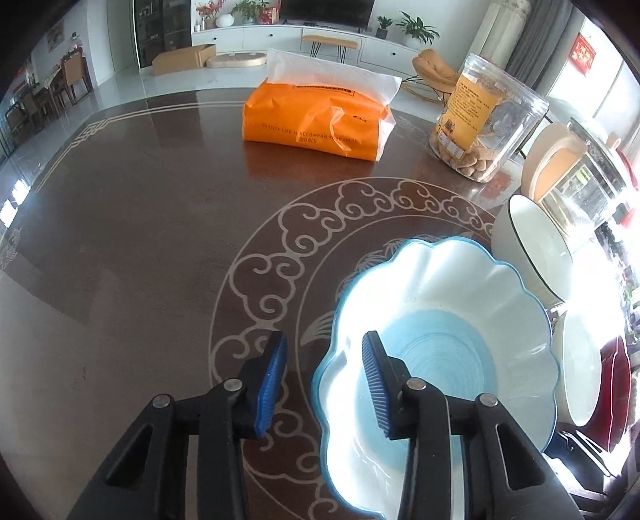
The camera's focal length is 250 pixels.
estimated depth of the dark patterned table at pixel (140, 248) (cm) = 15.3
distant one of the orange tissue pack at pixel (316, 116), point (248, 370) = orange tissue pack at pixel (316, 116)
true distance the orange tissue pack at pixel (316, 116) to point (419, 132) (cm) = 18.3
